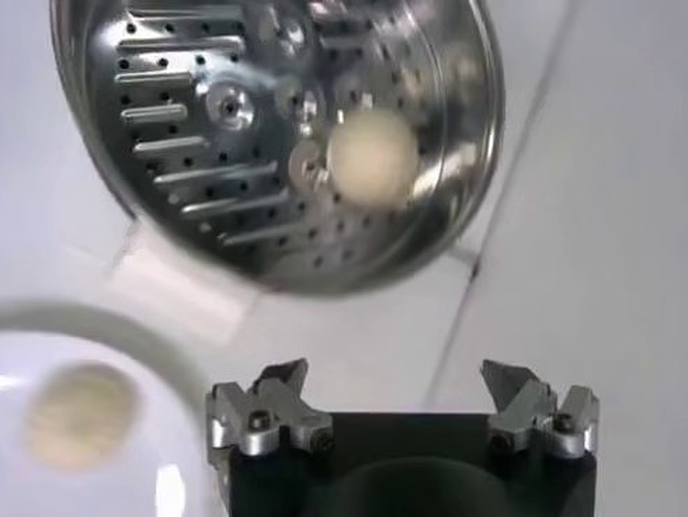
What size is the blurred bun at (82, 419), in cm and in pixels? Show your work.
Actual size ~ 9.3 cm
Edges: (82, 365), (82, 469)
Apparent size = 469 - 365 = 104 px
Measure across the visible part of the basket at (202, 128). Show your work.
Actual size ~ 27.4 cm
Edges: (87, 148), (499, 148)
Apparent size = 499 - 87 = 412 px
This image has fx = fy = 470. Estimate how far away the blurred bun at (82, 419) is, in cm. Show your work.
Depth = focal length * actual size / apparent size = 470 * 9.3 / 104 = 42.0 cm
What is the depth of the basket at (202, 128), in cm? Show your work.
Depth = focal length * actual size / apparent size = 470 * 27.4 / 412 = 31.3 cm
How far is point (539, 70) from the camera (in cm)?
68.1
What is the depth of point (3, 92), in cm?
39.8
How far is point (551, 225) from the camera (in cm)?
66.6
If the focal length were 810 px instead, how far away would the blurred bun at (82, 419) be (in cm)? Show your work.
Depth = focal length * actual size / apparent size = 810 * 9.3 / 104 = 72.4 cm
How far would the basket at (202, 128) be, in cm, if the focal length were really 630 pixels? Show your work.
Depth = focal length * actual size / apparent size = 630 * 27.4 / 412 = 41.9 cm
